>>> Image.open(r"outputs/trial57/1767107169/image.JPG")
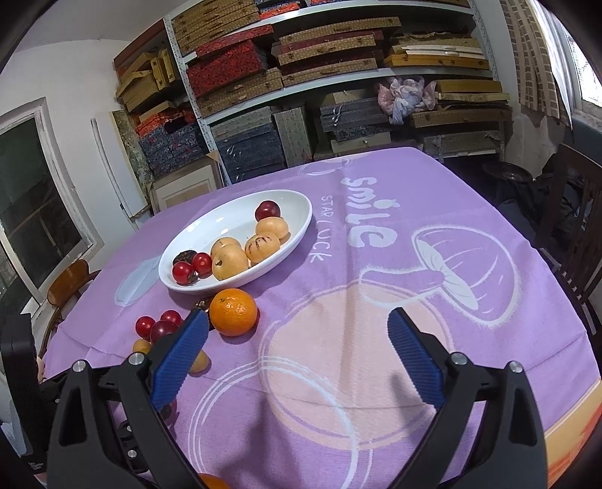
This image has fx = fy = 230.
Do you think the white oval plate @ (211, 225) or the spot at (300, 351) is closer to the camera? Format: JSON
{"value": "spot at (300, 351)"}
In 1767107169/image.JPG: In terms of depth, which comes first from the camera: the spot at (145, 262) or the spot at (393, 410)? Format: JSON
{"value": "spot at (393, 410)"}
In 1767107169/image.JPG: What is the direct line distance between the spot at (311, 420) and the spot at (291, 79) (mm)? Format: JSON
{"value_mm": 1353}
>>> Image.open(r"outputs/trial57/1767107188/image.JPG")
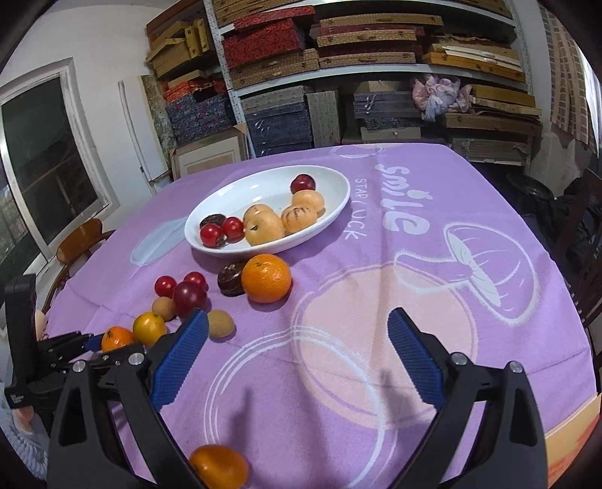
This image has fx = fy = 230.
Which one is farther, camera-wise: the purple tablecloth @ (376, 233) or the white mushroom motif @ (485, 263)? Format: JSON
{"value": "purple tablecloth"}
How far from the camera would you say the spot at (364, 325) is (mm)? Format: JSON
{"value_mm": 181}
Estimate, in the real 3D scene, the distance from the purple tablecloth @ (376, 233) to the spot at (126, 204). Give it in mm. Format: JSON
{"value_mm": 1532}
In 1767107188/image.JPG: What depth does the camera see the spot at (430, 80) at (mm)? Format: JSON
{"value_mm": 849}
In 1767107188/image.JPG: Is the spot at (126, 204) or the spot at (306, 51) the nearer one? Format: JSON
{"value": "spot at (306, 51)"}
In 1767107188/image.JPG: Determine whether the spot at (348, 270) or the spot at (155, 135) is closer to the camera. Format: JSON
{"value": "spot at (348, 270)"}
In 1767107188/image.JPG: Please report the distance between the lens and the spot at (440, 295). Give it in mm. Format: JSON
{"value_mm": 181}
